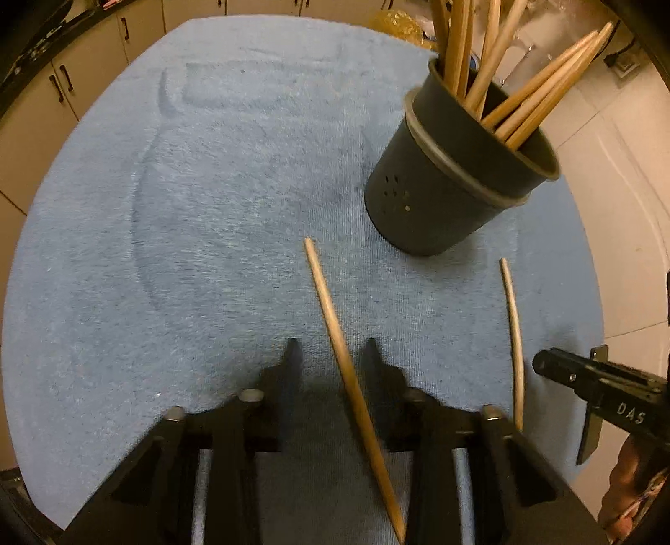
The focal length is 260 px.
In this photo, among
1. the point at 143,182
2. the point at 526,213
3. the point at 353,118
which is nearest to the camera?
the point at 143,182

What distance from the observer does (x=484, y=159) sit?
0.081 meters

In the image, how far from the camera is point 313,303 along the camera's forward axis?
14.0cm

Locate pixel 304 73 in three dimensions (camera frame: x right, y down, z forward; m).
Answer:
(-0.029, -0.211, 0.200)

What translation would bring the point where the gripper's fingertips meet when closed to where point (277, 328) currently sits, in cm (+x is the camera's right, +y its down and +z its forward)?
(-2.9, -0.9, 0.2)

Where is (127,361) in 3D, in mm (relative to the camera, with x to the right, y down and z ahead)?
(-116, 46, 106)

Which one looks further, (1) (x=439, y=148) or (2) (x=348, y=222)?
(2) (x=348, y=222)

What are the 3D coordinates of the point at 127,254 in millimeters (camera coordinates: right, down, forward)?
(-127, -16, 122)

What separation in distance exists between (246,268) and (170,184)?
0.275 ft

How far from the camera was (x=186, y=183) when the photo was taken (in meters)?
0.142

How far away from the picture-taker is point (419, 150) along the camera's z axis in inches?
3.97

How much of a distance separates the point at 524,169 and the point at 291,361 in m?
0.123

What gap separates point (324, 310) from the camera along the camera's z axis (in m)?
0.140

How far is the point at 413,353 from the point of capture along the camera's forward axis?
0.145 m

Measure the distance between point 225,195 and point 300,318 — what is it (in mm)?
89

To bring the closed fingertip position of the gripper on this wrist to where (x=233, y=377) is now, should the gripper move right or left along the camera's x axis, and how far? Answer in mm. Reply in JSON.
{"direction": "left", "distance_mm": 51}

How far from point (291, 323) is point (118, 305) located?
107 mm

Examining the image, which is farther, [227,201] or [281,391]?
[227,201]

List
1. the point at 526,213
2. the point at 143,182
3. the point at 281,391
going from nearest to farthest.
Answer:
1. the point at 281,391
2. the point at 143,182
3. the point at 526,213

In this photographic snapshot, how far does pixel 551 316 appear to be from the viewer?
0.186 metres

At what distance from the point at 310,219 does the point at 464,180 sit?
0.092 meters

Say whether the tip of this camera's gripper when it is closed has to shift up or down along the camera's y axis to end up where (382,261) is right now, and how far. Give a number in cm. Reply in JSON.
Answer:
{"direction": "up", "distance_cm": 4.6}

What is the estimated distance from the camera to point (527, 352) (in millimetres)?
167

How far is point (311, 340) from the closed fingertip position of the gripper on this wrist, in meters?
0.012

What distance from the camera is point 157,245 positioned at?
12.8 centimetres

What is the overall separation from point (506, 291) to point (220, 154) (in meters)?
0.244

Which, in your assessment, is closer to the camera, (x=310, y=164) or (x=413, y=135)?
(x=413, y=135)
